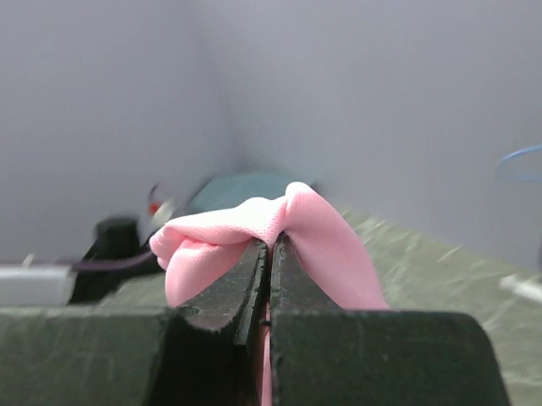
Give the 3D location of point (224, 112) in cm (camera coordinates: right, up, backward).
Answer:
(-13.8, 27.1, -110.4)

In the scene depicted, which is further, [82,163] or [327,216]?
[82,163]

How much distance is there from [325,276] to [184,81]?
935mm

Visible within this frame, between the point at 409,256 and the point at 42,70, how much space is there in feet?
2.766

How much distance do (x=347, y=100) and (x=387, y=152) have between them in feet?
0.460

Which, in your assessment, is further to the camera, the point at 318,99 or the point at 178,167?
the point at 178,167

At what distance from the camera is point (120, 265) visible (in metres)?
0.625

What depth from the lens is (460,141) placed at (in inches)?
25.53

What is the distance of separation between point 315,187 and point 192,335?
98.8 cm

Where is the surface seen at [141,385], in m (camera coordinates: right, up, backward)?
(-0.010, -0.015, -0.031)

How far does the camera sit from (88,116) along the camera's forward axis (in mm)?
835

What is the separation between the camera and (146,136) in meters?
0.948

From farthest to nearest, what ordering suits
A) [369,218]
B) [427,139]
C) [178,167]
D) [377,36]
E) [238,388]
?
[178,167] > [369,218] > [427,139] > [377,36] > [238,388]

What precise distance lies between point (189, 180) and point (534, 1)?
0.869 meters

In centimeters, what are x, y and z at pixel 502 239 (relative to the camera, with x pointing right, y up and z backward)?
(45.4, -7.1, -70.5)

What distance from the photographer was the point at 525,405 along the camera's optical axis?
0.523m

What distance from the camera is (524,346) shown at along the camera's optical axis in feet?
1.903

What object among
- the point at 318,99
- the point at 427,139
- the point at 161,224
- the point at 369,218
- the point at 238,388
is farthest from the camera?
the point at 369,218

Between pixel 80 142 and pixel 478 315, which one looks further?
pixel 80 142

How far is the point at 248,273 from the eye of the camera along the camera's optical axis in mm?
100

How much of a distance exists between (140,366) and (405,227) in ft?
2.845

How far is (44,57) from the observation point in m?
0.743

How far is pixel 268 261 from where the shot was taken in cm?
11.5
